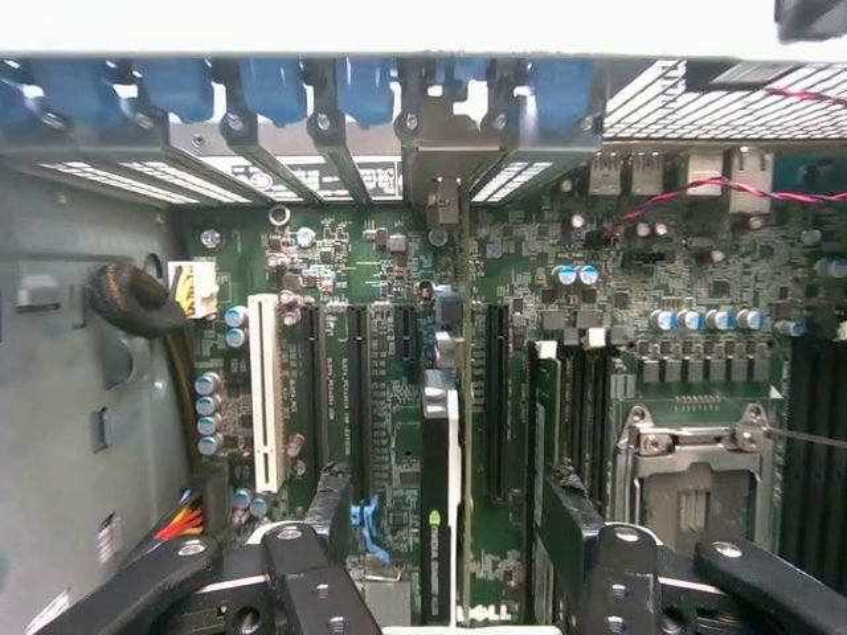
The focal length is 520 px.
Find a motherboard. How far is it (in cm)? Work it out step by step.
Pixel: (610, 343)
Endpoints: (202, 438), (789, 362)
Span in the image = sqrt((789 - 202)^2 + (438 - 362)^2) = 592 px
Real span: about 27.1 cm
Depth = focal length * real span / span in the image = 520 * 27.1 / 592 = 23.8 cm
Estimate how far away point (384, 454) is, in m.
0.240
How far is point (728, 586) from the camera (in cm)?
8.7
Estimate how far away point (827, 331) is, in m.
0.233
